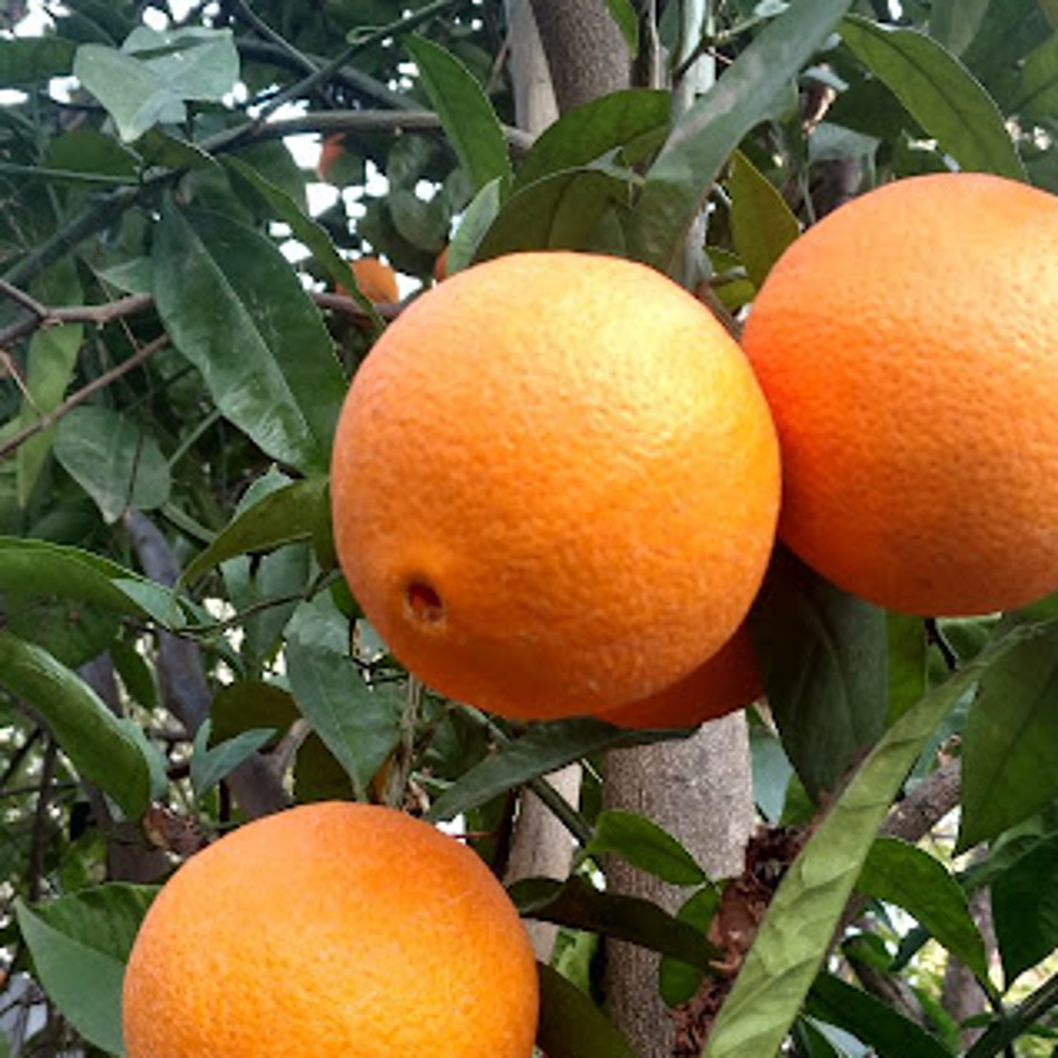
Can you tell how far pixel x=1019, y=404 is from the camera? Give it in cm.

39.2 cm or so.

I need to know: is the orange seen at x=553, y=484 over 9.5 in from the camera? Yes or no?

Yes.

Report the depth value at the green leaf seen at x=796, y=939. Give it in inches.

The camera is 16.8 in from the green leaf seen at x=796, y=939.

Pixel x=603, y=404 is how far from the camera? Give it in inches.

Roughly 15.0 in from the viewpoint.

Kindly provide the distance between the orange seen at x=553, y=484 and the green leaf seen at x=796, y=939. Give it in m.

Roughly 0.100 m in a straight line.

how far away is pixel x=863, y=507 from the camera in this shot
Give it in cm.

Around 40.1 cm.

